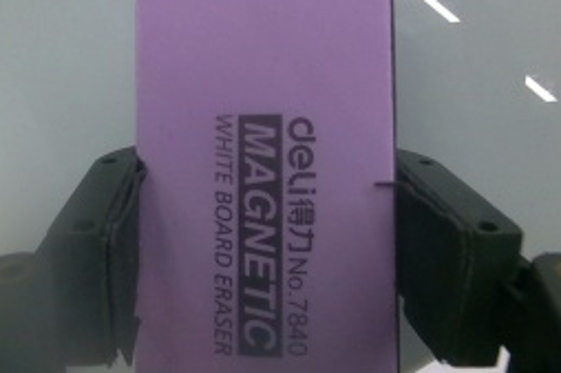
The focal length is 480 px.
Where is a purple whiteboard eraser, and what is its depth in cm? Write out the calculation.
Pixel: (268, 312)
Opposite edges: (146, 183), (376, 183)
Size in the image = 376 - 146 = 230 px
Real size: about 3.9 cm
Depth = focal length * real size / size in the image = 480 * 3.9 / 230 = 8.1 cm
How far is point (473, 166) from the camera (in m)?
0.106
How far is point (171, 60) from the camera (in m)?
0.086
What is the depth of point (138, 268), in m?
0.082
